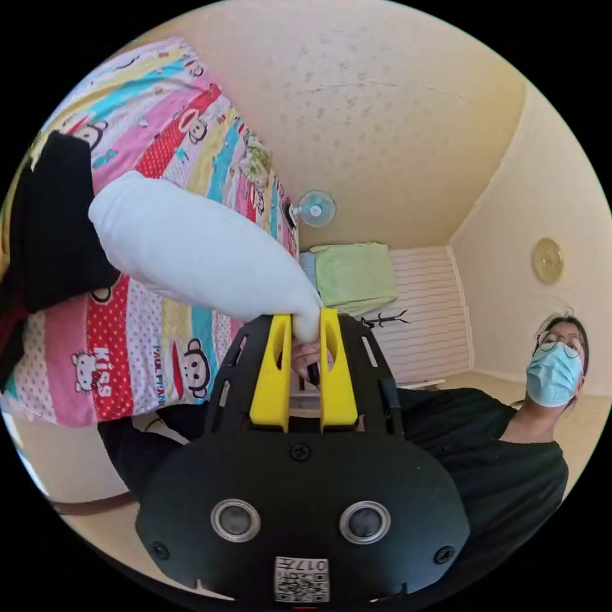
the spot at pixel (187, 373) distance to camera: 0.448 m.
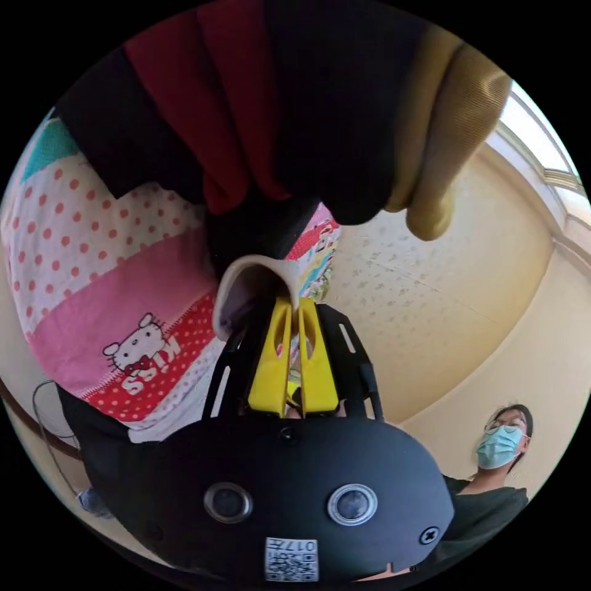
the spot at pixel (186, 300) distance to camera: 0.222 m.
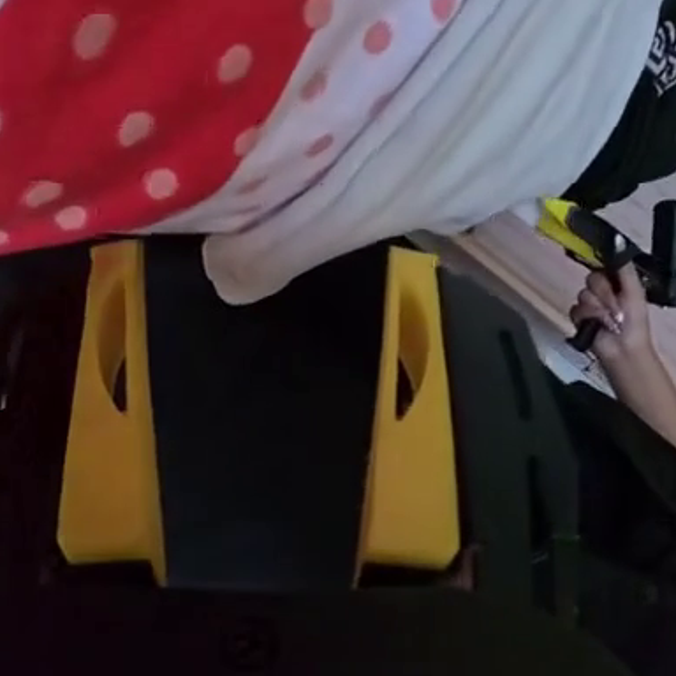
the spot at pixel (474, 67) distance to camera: 0.125 m.
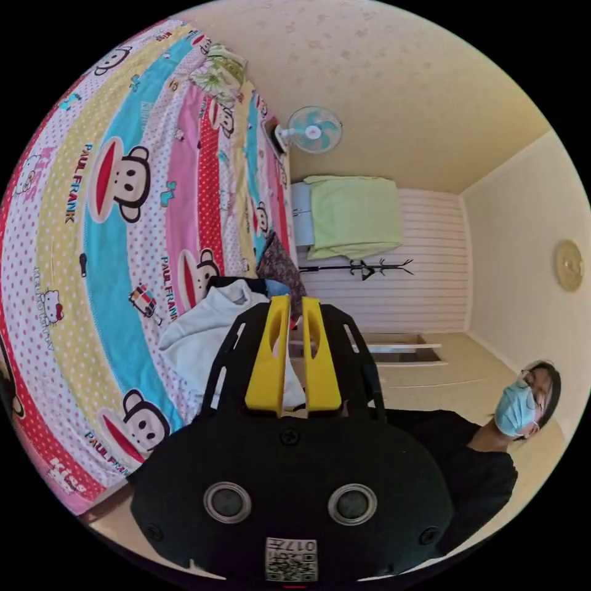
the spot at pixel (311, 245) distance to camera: 1.948 m.
